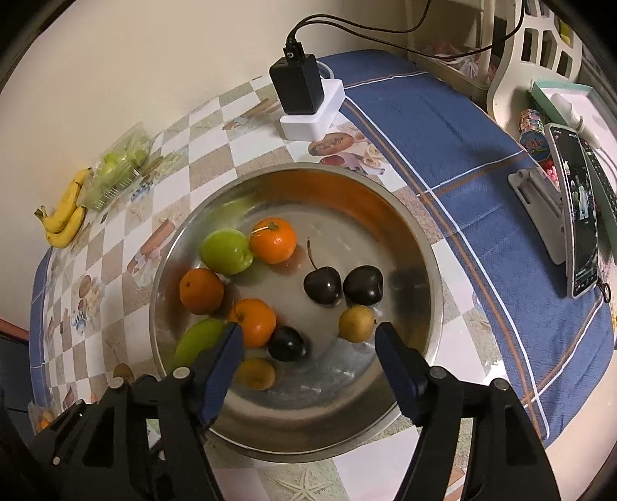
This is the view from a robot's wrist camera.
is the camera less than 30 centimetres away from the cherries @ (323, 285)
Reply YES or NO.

YES

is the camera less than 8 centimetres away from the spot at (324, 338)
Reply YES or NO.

NO

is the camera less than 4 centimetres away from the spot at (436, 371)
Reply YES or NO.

NO

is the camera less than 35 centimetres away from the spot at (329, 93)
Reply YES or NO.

YES

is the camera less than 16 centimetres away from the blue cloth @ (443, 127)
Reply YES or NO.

NO

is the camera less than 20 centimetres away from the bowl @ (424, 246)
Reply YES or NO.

YES

